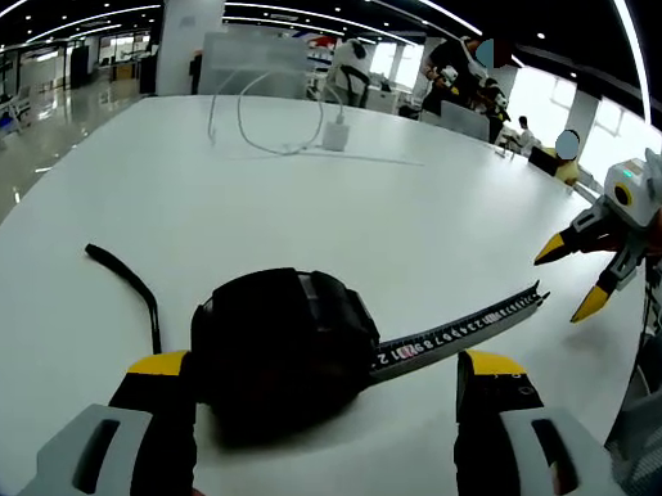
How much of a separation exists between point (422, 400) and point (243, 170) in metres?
0.353

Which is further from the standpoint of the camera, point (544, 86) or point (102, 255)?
point (544, 86)

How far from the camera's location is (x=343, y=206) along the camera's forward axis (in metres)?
0.339

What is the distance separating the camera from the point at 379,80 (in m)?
2.893

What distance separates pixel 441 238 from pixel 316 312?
0.908ft

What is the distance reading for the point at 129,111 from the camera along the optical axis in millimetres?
563

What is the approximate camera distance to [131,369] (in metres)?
0.077

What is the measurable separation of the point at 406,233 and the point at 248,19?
22.648 feet

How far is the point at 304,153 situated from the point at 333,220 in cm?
21.0

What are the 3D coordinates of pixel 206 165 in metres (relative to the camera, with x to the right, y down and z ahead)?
(-0.184, -0.119, 0.358)

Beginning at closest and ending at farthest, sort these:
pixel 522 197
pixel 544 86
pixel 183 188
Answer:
pixel 183 188 → pixel 522 197 → pixel 544 86

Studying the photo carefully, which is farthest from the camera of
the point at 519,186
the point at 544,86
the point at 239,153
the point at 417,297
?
the point at 544,86

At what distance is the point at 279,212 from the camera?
0.300 m

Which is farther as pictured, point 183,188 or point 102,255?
point 183,188

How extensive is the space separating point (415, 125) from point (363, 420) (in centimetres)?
117.3

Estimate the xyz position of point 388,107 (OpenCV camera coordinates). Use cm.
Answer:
(68.6, -166.4, 287.6)

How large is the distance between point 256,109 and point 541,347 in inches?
32.48

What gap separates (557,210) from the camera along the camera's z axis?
639 millimetres

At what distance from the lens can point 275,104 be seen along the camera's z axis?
79.5 cm

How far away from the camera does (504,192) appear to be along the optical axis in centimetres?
59.2

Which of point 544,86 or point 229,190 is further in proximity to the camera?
point 544,86

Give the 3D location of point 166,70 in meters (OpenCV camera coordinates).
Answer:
(-3.187, -3.320, 3.655)

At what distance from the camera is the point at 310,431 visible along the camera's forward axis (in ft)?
0.432
